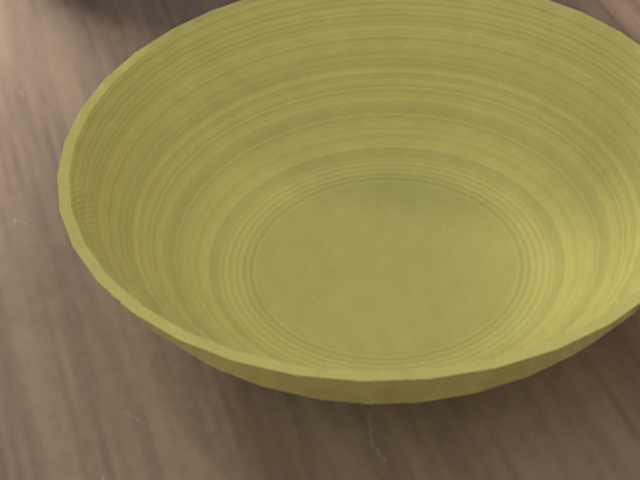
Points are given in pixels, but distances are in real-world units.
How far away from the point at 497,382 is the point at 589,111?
119 mm

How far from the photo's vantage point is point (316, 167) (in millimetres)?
450

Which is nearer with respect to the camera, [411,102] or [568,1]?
[411,102]

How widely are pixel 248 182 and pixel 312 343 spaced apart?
6.8 centimetres

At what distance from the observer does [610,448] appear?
0.37 meters

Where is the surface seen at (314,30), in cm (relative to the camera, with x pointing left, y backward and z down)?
(0.2, -45.5, -6.5)

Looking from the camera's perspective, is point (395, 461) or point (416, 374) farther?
point (395, 461)

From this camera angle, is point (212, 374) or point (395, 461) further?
point (212, 374)

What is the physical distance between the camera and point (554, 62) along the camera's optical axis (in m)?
0.44

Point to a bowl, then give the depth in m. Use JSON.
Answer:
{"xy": [367, 191], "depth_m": 0.443}

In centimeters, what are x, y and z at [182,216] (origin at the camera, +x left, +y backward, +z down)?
(3.9, -42.2, -0.7)

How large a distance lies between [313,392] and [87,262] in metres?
0.07

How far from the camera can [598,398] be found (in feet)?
1.25

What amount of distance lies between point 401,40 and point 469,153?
4.2 centimetres

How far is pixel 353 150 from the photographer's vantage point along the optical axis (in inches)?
17.84

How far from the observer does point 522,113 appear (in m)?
0.44

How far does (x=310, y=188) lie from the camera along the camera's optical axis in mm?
444

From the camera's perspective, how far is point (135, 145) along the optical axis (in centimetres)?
42.1
